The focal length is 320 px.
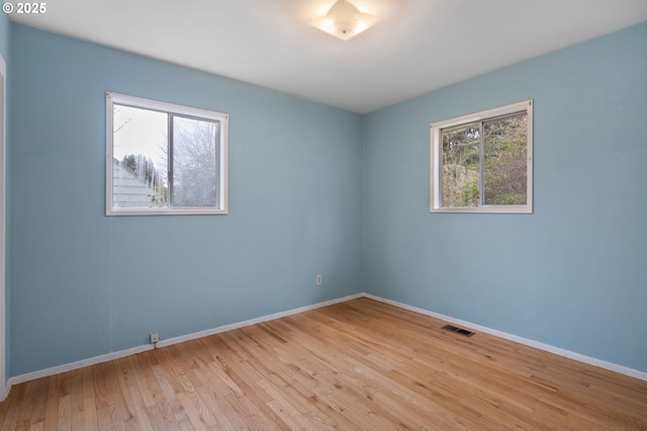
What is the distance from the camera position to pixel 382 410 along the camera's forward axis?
2.01 metres

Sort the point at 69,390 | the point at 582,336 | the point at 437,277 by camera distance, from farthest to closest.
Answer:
1. the point at 437,277
2. the point at 582,336
3. the point at 69,390

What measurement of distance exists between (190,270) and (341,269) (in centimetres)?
204

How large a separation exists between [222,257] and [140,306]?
0.85 m

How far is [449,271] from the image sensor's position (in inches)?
142

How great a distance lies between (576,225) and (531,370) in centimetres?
127

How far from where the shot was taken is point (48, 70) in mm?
2449

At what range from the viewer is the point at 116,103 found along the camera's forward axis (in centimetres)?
280

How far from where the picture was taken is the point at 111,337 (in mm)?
2695

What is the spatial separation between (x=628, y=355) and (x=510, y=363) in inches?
33.1

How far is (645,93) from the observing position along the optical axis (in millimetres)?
2365

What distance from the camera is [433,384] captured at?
230 cm

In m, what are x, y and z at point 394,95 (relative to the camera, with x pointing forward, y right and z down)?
(3.89, 0.88, -1.48)

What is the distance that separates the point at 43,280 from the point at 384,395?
106 inches

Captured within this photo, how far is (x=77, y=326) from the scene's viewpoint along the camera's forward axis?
2.55 meters

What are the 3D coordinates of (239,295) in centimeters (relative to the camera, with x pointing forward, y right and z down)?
(345, -92, 88)

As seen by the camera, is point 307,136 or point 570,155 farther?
point 307,136

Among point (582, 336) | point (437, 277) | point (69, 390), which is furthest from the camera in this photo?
point (437, 277)

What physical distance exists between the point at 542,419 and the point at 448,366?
28.5 inches

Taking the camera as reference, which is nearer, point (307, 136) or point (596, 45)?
point (596, 45)

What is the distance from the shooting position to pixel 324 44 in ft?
8.71

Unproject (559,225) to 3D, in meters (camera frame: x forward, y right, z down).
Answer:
(2.77, 2.07, 0.08)
